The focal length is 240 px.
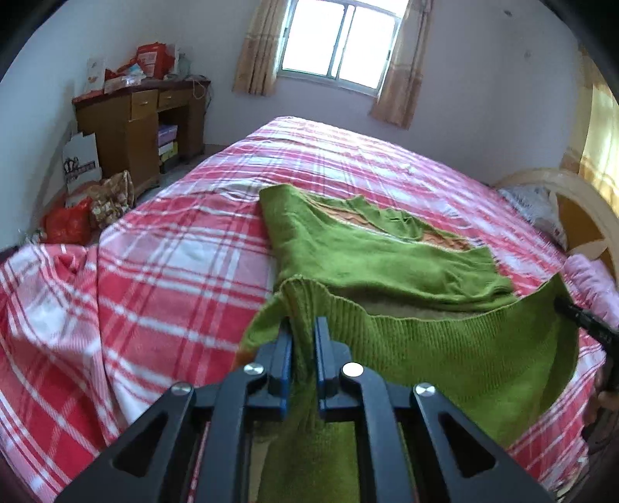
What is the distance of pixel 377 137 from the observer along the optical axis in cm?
194.9

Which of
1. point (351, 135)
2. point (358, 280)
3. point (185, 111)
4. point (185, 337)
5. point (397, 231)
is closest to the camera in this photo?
point (185, 337)

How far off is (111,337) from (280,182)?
0.34 metres

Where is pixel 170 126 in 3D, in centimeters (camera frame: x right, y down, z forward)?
(-104.9, -108.2, 143.2)

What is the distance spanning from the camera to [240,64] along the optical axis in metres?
1.47

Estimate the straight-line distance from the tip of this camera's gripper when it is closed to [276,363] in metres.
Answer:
0.05

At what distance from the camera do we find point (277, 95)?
1.76 m

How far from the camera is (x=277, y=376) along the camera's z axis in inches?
2.87

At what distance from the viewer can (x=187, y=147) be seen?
5.754ft

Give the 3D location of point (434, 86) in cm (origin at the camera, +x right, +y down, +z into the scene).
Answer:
(124.8, -167.6, 150.2)

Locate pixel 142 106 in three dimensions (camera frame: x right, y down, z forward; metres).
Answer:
(-0.975, -0.954, 0.957)

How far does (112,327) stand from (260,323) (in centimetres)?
12.4

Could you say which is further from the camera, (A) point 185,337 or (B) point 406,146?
(B) point 406,146

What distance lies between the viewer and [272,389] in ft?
0.23

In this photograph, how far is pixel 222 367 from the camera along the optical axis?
151mm

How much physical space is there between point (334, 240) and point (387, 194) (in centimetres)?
29.7

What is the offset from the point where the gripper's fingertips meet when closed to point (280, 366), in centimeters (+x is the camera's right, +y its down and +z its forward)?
(-0.7, 0.2, -5.2)

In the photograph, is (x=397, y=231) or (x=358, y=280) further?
(x=397, y=231)

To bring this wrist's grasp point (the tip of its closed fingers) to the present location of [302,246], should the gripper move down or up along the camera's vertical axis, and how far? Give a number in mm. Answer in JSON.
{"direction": "up", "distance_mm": 50}

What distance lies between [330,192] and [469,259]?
277 millimetres

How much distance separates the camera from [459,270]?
11.90 inches

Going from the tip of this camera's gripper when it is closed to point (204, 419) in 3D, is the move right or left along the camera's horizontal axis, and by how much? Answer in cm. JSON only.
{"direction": "left", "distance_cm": 3.3}

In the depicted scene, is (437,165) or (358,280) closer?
(358,280)

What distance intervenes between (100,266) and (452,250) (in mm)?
510

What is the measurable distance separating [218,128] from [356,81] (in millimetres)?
1397

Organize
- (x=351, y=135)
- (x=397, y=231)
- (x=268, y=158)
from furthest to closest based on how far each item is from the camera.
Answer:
(x=351, y=135), (x=268, y=158), (x=397, y=231)

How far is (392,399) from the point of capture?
65 millimetres
